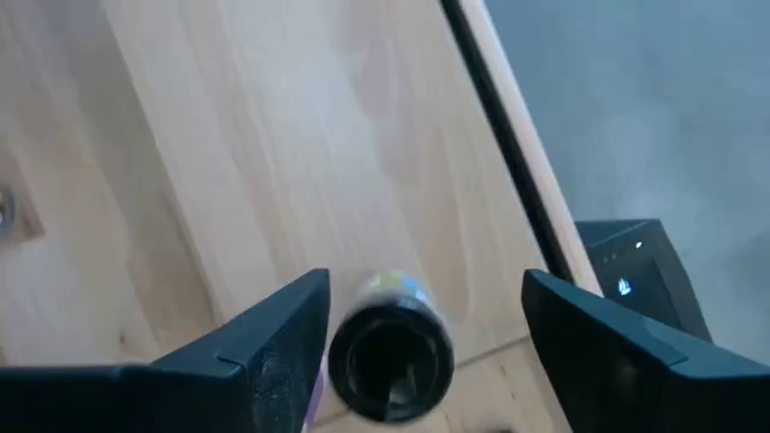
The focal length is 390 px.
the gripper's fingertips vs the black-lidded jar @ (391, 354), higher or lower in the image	Higher
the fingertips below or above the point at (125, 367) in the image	Above
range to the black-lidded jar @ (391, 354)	13.6 cm
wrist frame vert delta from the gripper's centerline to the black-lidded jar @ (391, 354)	Down: 3.7 cm
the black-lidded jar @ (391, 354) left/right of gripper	Left
